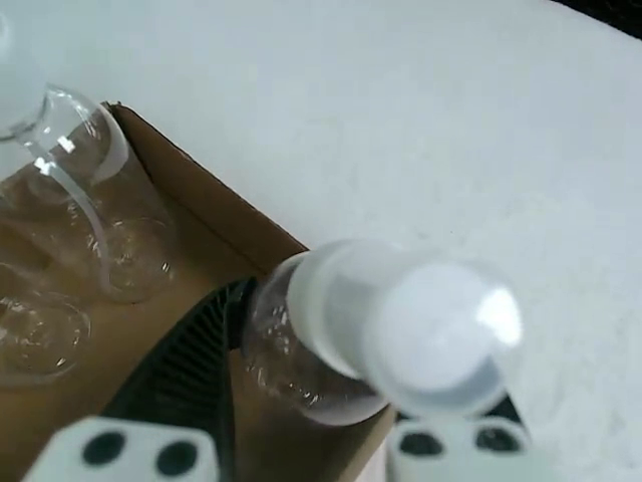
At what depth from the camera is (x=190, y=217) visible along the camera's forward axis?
0.22 meters

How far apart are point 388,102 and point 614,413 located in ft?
0.58

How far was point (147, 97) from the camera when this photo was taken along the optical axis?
25.0 centimetres

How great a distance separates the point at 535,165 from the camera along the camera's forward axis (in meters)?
0.23

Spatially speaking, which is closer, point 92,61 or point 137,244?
point 137,244

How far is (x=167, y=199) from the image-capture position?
222 mm

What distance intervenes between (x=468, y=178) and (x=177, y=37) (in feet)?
0.61

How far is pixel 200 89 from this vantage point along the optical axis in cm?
25.3

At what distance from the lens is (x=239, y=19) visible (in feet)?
0.91

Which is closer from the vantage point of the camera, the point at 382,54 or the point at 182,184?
the point at 182,184

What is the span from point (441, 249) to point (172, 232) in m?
0.12

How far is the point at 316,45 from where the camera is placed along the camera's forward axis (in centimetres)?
26.8

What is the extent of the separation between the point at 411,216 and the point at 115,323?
142 millimetres

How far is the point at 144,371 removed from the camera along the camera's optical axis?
8.9 centimetres

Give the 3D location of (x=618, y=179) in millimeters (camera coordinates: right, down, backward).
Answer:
(153, -28, -232)

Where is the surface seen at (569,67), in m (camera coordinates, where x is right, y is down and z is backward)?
(0.146, -0.095, -0.263)

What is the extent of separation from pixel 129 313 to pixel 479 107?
0.675ft

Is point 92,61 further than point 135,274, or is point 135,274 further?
point 92,61

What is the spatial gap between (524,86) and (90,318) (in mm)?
252

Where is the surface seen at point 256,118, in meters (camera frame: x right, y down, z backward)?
(-0.032, -0.061, -0.244)

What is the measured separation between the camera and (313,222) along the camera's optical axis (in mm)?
220
